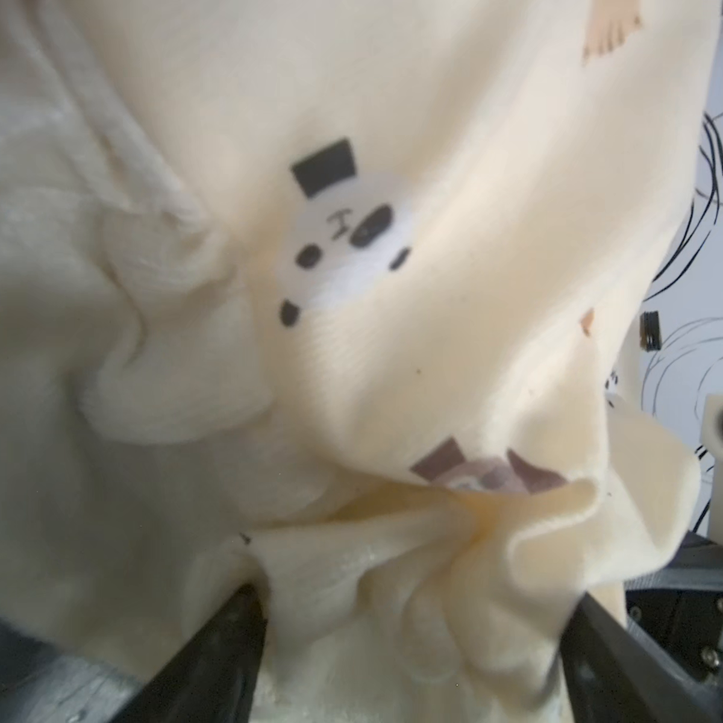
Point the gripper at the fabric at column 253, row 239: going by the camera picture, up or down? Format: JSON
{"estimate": "up"}
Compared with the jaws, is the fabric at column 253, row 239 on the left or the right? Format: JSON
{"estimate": "left"}
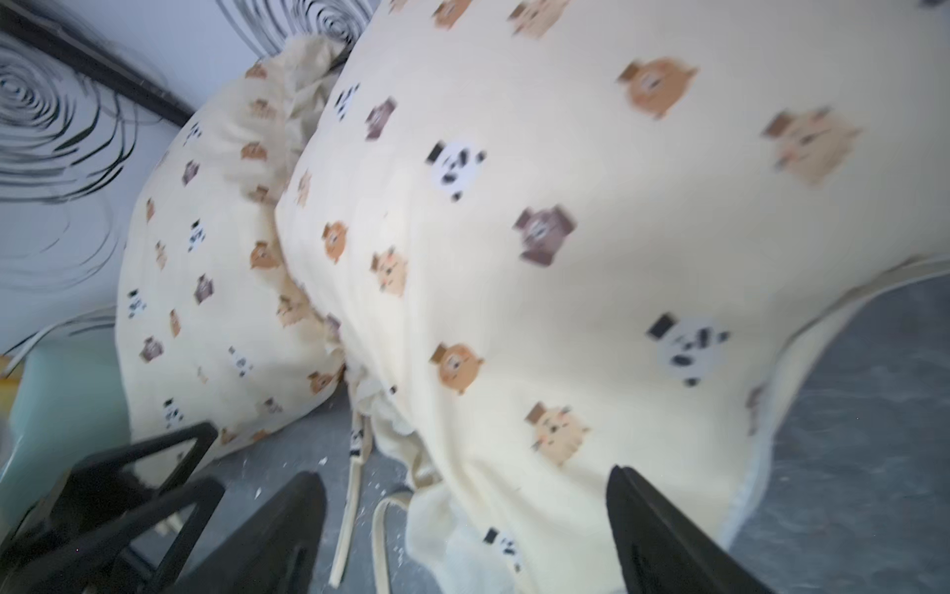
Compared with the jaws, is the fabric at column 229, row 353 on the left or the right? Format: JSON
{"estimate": "left"}
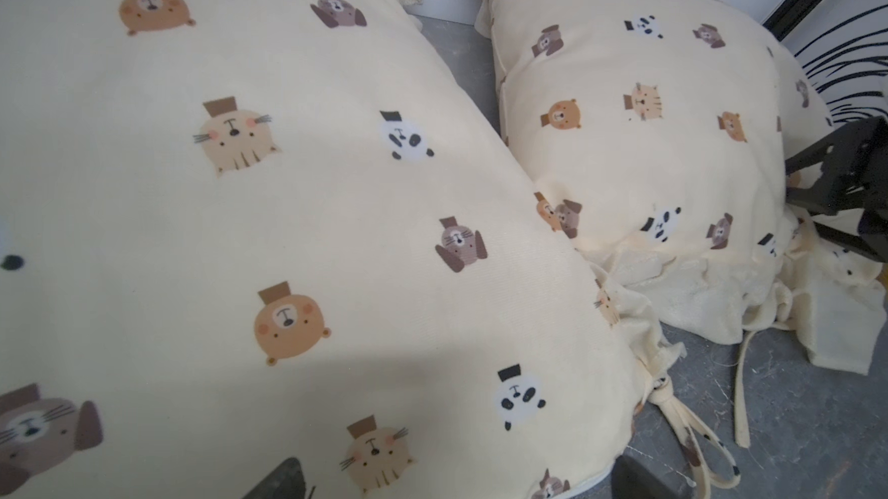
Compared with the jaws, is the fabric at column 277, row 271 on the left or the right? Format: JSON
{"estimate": "left"}
